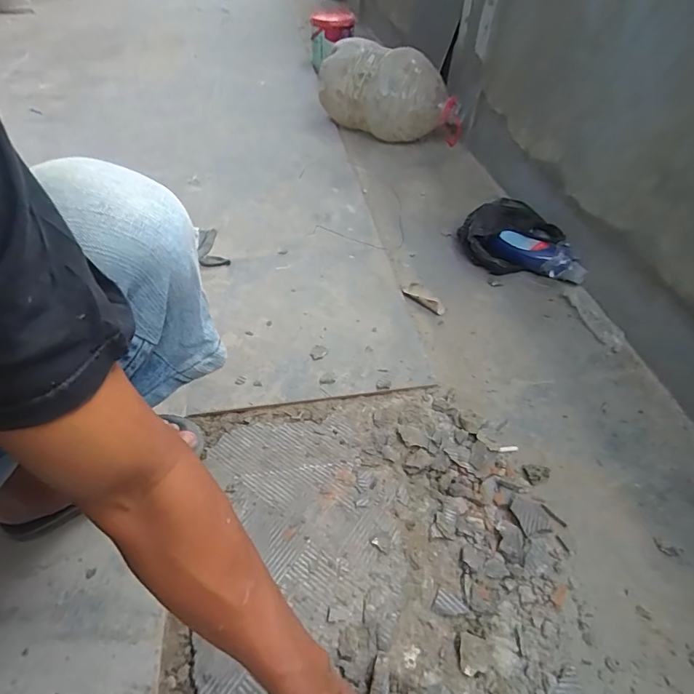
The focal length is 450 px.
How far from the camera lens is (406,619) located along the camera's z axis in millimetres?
508

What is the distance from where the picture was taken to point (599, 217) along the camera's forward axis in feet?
2.888

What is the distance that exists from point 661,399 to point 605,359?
10.4 centimetres

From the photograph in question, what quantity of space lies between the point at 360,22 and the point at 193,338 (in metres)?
2.702

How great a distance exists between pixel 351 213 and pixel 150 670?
3.063 ft

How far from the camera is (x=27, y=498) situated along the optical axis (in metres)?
0.478

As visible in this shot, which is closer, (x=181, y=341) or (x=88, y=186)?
(x=88, y=186)

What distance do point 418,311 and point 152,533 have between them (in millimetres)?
664

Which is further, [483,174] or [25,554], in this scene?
[483,174]

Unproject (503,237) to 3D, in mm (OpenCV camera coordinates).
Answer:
(342, -239, 974)

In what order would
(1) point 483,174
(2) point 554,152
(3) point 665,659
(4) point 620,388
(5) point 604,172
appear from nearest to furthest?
(3) point 665,659 → (4) point 620,388 → (5) point 604,172 → (2) point 554,152 → (1) point 483,174

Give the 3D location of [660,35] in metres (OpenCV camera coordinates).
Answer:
(0.528, -0.524, 0.749)

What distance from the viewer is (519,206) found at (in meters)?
0.993

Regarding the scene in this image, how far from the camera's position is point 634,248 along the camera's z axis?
2.666 ft

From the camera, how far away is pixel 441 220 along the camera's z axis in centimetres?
110.6

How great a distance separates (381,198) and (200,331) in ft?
3.039

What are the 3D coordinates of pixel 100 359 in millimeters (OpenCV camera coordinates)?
(-131, 7, 237)

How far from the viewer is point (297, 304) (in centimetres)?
85.1

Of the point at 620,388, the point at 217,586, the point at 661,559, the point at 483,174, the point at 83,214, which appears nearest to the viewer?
the point at 83,214

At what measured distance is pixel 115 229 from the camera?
0.258 m

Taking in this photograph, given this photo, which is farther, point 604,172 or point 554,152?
point 554,152

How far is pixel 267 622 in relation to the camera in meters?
0.331

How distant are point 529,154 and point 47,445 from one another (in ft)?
3.823
